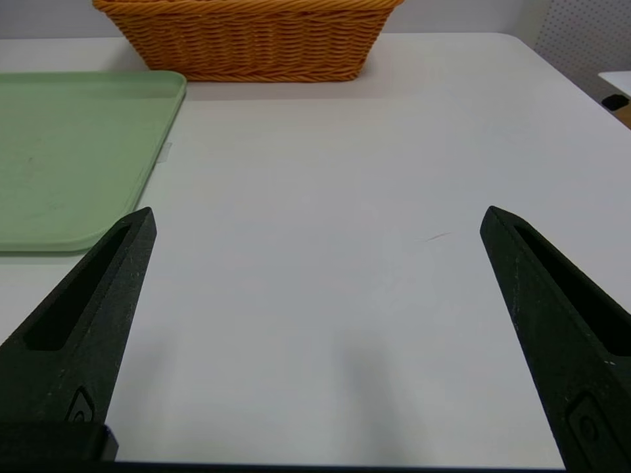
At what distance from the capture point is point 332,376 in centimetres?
19.8

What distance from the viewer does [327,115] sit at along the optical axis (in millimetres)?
407

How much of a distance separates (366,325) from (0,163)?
30.9 centimetres

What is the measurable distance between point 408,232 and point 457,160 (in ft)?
0.347

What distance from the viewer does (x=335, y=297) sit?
235mm

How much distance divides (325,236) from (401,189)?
0.078 meters

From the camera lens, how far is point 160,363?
0.198 metres

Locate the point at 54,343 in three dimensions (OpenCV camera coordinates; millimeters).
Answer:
(-50, 21, 78)

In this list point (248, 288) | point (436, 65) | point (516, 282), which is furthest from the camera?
point (436, 65)

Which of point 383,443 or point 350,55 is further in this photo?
point 350,55

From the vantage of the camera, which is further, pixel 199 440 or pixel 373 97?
pixel 373 97

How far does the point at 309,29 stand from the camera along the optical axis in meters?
0.407

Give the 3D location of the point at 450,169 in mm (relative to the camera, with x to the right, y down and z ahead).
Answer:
(104, -52, 342)

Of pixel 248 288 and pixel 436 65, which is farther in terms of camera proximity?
pixel 436 65

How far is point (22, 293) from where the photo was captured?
22.4 centimetres

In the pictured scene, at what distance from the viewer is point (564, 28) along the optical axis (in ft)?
4.088

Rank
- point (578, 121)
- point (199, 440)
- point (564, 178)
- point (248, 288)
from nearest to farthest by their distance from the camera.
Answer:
point (199, 440), point (248, 288), point (564, 178), point (578, 121)

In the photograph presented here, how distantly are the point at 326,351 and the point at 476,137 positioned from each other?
262mm

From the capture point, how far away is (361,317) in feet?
0.739

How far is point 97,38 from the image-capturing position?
22.06 inches

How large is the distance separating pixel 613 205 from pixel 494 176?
0.256 feet

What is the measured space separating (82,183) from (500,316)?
29.0cm

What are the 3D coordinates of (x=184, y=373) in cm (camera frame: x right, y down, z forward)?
(-6.1, 6.4, 19.4)
